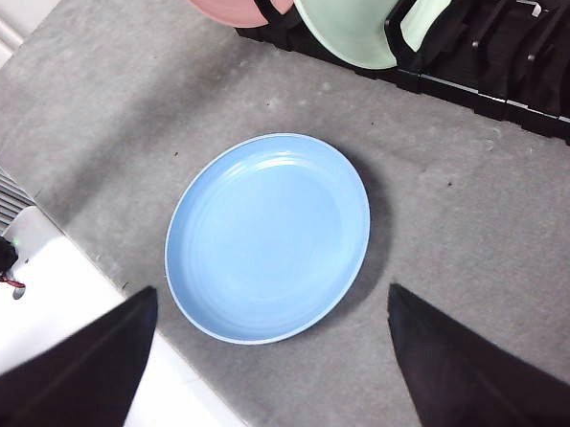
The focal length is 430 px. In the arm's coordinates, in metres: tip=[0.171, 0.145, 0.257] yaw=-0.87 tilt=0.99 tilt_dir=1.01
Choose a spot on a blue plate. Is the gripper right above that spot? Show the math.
Blue plate: at (269, 235)
Going straight down, the gripper lands at: (411, 398)
Error right in the picture ≈ -0.100 m
Error up in the picture ≈ 0.138 m
Picture right, in the arm's axes = (cos(yaw), sin(yaw)) = (cos(-0.87), sin(-0.87)) = (0.645, -0.764)
Picture up, in the arm's axes = (-sin(yaw), cos(yaw)) = (0.764, 0.645)
Move = error right × picture right + error up × picture up = -0.100 × (0.645, -0.764) + 0.138 × (0.764, 0.645) = (0.041, 0.165) m
Target = tip + move = (0.171, 0.145) + (0.041, 0.165) = (0.212, 0.310) m
Length of the move = √(0.041² + 0.165²) = 0.170 m
Lined up (within 0.02 m)? 0.170 ≥ 0.02, so no
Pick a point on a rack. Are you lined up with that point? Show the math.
Rack: at (492, 62)
Going straight down, the gripper lands at: (411, 398)
Error right in the picture ≈ 0.113 m
Error up in the picture ≈ 0.245 m
Picture right, in the arm's axes = (cos(yaw), sin(yaw)) = (cos(-0.87), sin(-0.87)) = (0.645, -0.764)
Picture up, in the arm's axes = (-sin(yaw), cos(yaw)) = (0.764, 0.645)
Move = error right × picture right + error up × picture up = 0.113 × (0.645, -0.764) + 0.245 × (0.764, 0.645) = (0.260, 0.072) m
Target = tip + move = (0.171, 0.145) + (0.260, 0.072) = (0.431, 0.217) m
Length of the move = √(0.260² + 0.072²) = 0.270 m
Lined up (within 0.02 m)? 0.270 ≥ 0.02, so no
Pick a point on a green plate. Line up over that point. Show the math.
Green plate: at (359, 11)
Going straight down, the gripper lands at: (411, 398)
Error right in the picture ≈ 0.019 m (measured in the arm's xy plane; from this camera angle, the point appears left of the landing spot)
Error up in the picture ≈ 0.310 m
Picture right, in the arm's axes = (cos(yaw), sin(yaw)) = (cos(-0.87), sin(-0.87)) = (0.645, -0.764)
Picture up, in the arm's axes = (-sin(yaw), cos(yaw)) = (0.764, 0.645)
Move = error right × picture right + error up × picture up = 0.019 × (0.645, -0.764) + 0.310 × (0.764, 0.645) = (0.249, 0.185) m
Target = tip + move = (0.171, 0.145) + (0.249, 0.185) = (0.420, 0.330) m
Length of the move = √(0.249² + 0.185²) = 0.310 m
Lined up before moving (within 0.02 m)? 0.310 ≥ 0.02, so no
